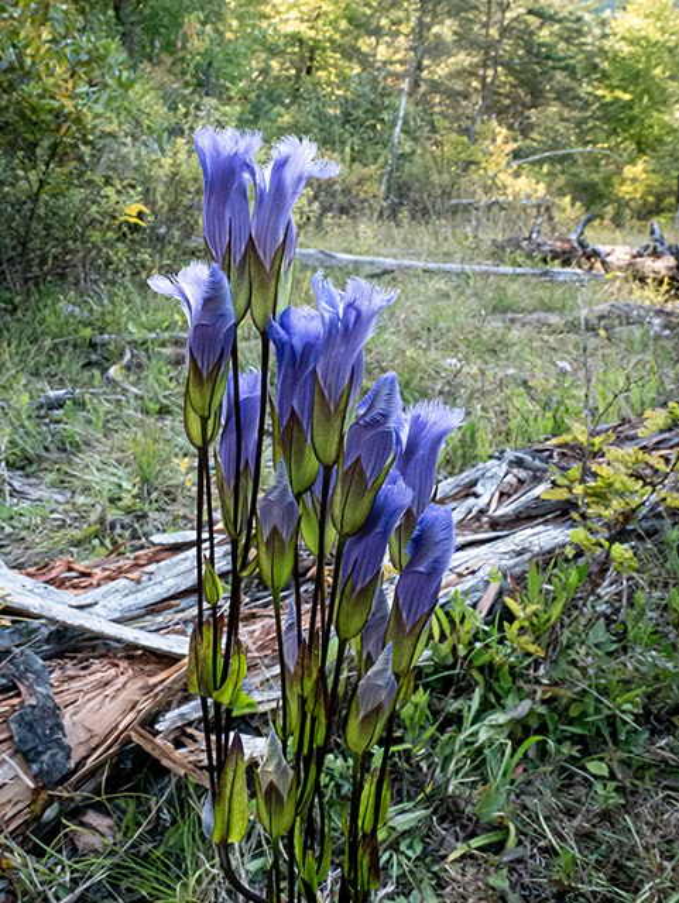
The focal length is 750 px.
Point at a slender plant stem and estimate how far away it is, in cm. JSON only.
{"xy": [235, 543], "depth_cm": 23.6}
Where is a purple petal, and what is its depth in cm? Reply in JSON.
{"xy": [226, 188], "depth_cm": 21.7}
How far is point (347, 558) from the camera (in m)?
0.22
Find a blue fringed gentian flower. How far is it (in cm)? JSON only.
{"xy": [342, 354], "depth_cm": 20.4}
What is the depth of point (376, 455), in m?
0.21
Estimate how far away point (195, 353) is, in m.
0.22
